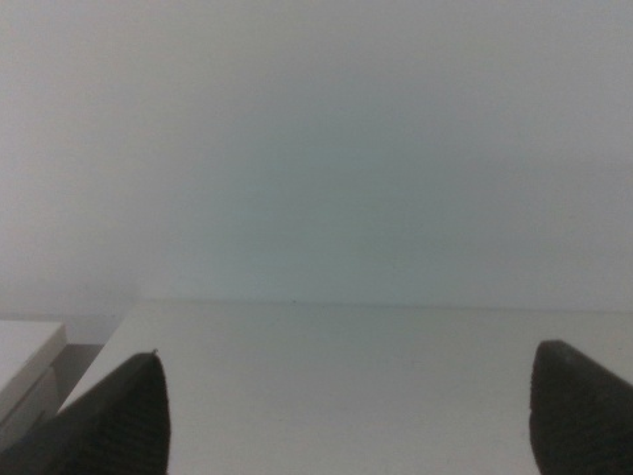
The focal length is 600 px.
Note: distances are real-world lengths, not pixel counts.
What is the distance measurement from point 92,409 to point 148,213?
564 millimetres

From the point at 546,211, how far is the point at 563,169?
0.155ft

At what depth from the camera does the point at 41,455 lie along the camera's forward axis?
0.081 m

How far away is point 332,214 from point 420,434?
0.259m

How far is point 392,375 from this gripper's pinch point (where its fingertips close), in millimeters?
424

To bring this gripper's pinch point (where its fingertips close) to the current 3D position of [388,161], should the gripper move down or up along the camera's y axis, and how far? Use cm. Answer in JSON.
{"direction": "up", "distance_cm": 10.7}

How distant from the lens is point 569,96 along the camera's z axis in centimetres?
58.1

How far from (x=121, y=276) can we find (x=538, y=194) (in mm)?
456

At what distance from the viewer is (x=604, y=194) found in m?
0.616

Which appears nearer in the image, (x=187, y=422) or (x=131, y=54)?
(x=187, y=422)

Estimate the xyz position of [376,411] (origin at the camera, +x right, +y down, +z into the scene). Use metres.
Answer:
(0.048, 0.139, 0.477)

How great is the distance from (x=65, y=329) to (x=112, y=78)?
0.260 meters

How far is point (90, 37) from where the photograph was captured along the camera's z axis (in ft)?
1.893

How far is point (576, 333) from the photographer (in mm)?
610

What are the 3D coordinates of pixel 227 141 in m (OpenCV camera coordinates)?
(-0.090, -0.097, 0.608)

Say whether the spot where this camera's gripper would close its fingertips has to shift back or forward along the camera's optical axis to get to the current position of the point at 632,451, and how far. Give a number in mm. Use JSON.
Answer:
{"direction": "back", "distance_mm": 38}

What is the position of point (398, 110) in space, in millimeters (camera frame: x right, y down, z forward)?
(82, -127, 591)

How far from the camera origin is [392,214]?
2.064 feet

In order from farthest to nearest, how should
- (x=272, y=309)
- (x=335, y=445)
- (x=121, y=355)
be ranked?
(x=272, y=309) > (x=121, y=355) > (x=335, y=445)

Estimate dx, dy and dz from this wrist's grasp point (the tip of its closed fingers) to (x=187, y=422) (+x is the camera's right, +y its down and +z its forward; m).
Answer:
(-0.106, 0.112, 0.341)

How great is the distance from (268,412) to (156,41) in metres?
0.360

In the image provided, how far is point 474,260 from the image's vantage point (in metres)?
0.648

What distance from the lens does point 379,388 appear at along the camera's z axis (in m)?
0.506

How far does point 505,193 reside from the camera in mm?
619

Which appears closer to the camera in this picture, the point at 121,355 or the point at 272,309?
the point at 121,355

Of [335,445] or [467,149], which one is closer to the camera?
[335,445]

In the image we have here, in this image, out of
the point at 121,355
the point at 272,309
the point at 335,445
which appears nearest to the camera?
the point at 335,445
